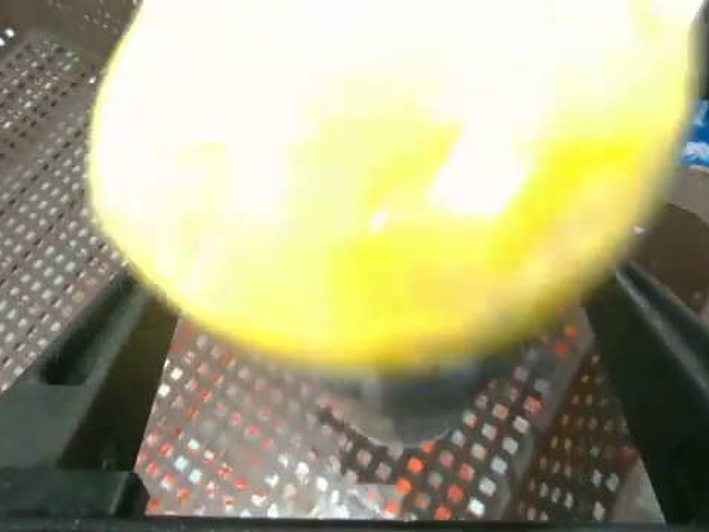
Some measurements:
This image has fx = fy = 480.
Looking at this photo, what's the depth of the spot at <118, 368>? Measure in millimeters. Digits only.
85

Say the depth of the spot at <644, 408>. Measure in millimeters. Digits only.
95

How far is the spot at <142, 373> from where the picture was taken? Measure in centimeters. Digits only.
9.5

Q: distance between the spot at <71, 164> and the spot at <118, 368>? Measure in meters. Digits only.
0.311

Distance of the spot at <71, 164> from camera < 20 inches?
Yes

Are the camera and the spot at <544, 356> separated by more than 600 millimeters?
No

